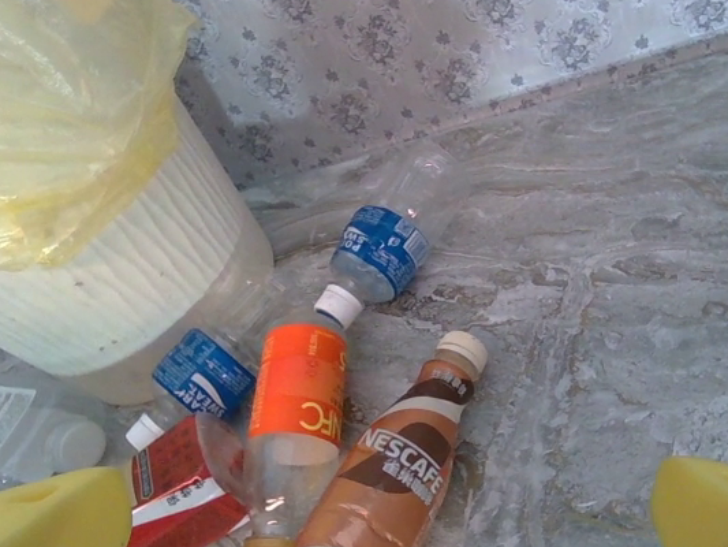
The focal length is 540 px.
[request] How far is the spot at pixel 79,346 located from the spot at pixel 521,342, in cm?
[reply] 31.2 cm
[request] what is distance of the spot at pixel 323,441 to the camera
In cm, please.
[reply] 31.8 cm
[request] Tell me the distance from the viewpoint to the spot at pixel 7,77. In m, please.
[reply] 0.271 m
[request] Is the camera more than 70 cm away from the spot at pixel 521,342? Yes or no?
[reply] no
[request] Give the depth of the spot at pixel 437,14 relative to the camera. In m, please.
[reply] 0.489 m
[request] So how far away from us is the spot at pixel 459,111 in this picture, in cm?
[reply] 55.4 cm
